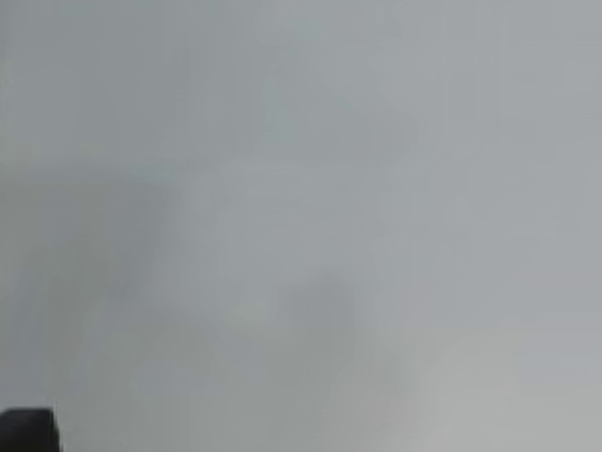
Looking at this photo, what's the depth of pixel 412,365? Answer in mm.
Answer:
The depth is 384 mm.
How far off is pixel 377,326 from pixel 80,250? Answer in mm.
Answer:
Approximately 128 mm.
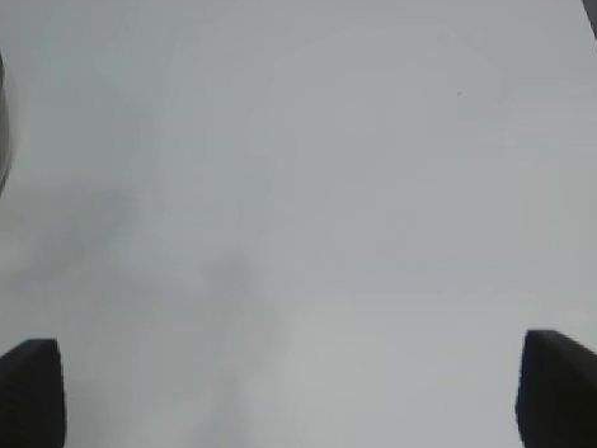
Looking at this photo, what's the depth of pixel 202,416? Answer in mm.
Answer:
The depth is 343 mm.
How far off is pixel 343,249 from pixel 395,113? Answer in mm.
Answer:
Approximately 142 mm.
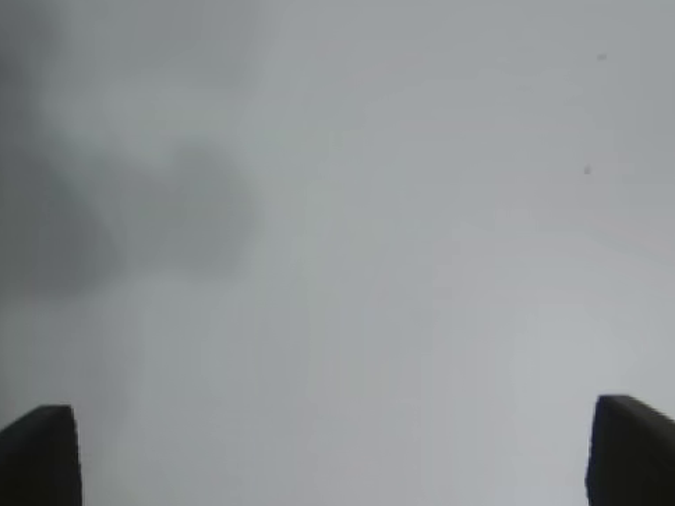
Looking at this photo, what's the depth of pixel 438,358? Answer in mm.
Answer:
The depth is 429 mm.
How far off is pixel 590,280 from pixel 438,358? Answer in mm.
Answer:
Approximately 102 mm.
